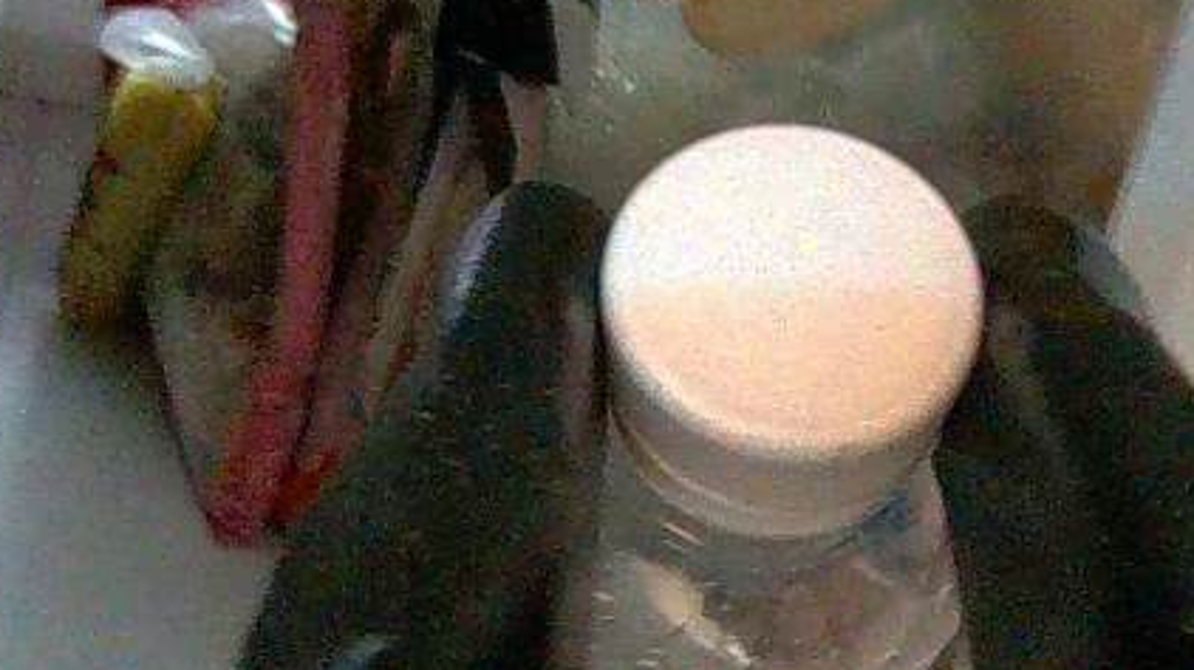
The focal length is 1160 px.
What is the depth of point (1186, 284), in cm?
14.7
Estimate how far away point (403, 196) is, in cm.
33.2
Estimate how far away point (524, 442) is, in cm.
6.8
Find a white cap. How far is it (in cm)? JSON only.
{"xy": [790, 289], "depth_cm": 8.7}
